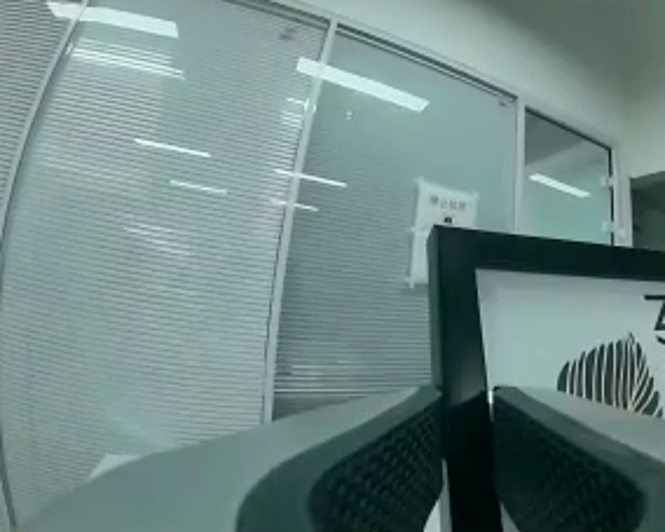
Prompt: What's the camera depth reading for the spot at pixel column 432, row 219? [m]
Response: 1.57 m

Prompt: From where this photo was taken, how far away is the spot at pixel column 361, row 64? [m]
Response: 1.51 m

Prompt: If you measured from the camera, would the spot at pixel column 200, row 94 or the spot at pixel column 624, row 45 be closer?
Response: the spot at pixel column 200, row 94

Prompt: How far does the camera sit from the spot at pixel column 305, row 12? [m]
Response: 1.45 m

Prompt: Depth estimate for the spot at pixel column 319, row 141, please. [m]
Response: 1.47 m

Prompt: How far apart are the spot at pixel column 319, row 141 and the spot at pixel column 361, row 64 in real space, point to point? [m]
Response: 0.45 m

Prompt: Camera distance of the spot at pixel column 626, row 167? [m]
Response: 1.92 m

